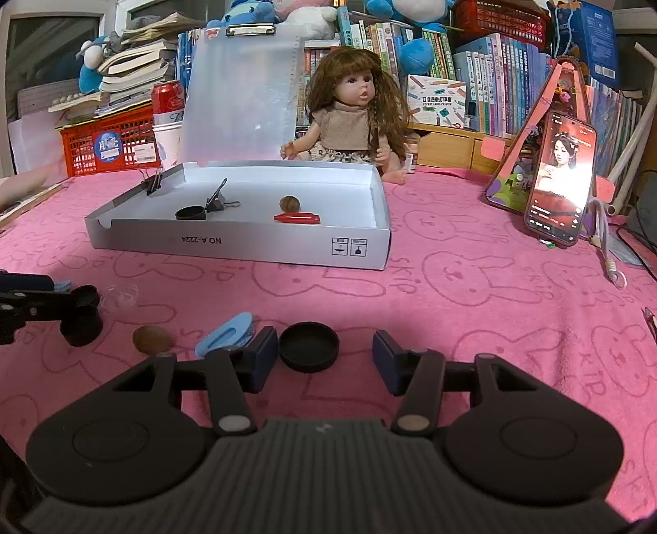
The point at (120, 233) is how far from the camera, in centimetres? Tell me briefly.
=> Looks like 24.2 centimetres.
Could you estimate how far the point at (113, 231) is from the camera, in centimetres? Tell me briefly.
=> 24.2 centimetres from the camera.
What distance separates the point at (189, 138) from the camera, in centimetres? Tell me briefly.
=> Roughly 50.0 centimetres from the viewpoint.
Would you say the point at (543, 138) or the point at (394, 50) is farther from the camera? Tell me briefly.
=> The point at (394, 50).
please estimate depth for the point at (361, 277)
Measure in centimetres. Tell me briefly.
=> About 23.2 centimetres from the camera.
